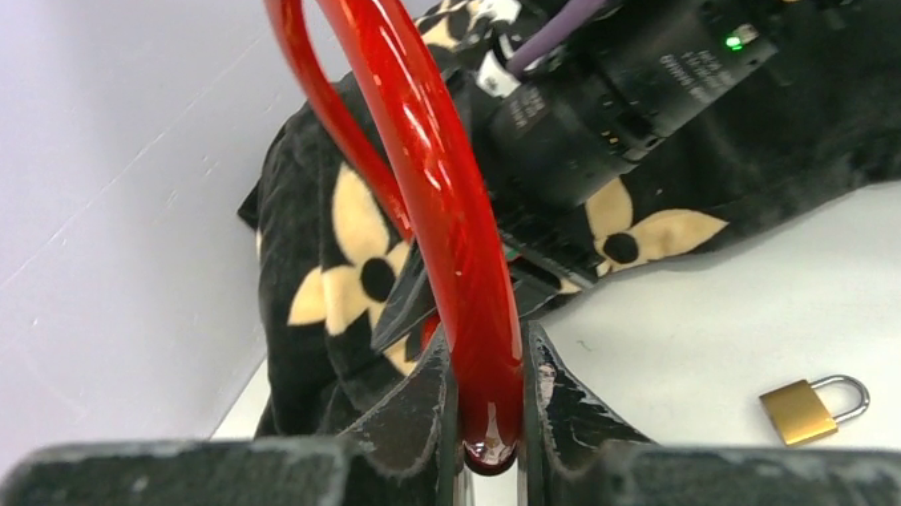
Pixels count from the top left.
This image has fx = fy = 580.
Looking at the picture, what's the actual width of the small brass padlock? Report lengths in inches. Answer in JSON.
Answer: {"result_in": 1.3}
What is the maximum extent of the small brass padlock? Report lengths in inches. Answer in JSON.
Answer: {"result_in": 2.4}
